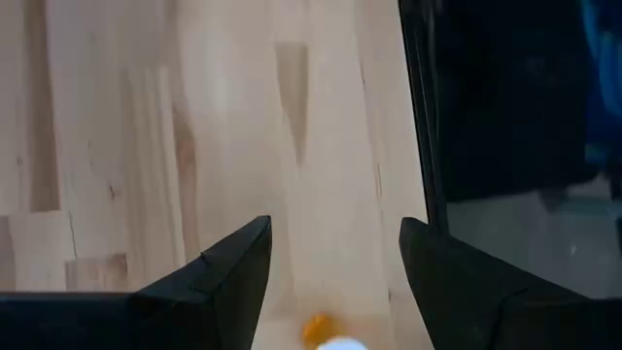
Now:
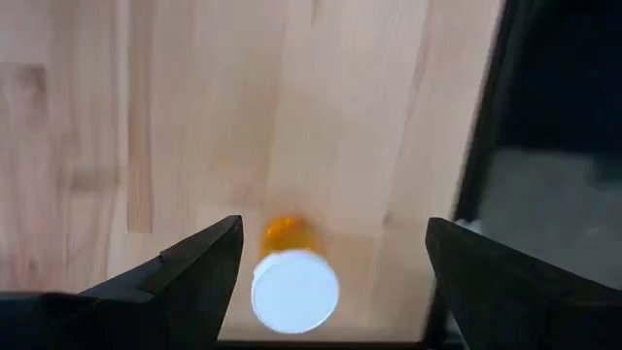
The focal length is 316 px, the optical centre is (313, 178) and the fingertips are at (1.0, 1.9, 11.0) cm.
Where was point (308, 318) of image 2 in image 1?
out of view
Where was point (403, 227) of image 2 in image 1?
[401, 299]
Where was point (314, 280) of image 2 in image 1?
out of view
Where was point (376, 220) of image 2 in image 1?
[383, 298]
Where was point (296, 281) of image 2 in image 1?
out of view
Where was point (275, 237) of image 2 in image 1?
[313, 334]
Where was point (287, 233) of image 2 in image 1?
[321, 329]
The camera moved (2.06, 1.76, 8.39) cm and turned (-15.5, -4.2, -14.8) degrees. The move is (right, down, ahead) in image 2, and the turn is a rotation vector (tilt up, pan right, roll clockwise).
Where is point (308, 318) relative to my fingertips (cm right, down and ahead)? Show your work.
In image 1: out of view, so can't triangulate
Estimated depth ≈ 20.6 cm
Right of the camera = (x - centre x) × depth / focal length = (308 - 313) × 20.6 / 316 = -0.3 cm
Down from the camera = (y - centre y) × depth / focal length = (318 - 178) × 20.6 / 316 = 9.1 cm
Offset = (right, down, depth) - fingertips = (-0.3, 9.1, 20.6) - (1.0, 1.9, 11.0) = (-1.3, 7.2, 9.6) cm
Between the fingers? no
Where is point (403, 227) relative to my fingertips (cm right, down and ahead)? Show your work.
In image 1: (401, 299)
Lens distortion: small
Corrected for the turn = (401, 299) rotated by (15.5, 4.2, 14.8) degrees = (397, 230)
Shift in x = 397 - 403 = -6 px, too small to triangulate
Estimated depth ≈ 24.1 cm
Right of the camera = (x - centre x) × depth / focal length = (403 - 313) × 24.1 / 316 = 6.9 cm
Down from the camera = (y - centre y) × depth / focal length = (227 - 178) × 24.1 / 316 = 3.7 cm
Offset = (right, down, depth) - fingertips = (6.9, 3.7, 24.1) - (1.0, 1.9, 11.0) = (5.9, 1.8, 13.1) cm
Between the fingers? no
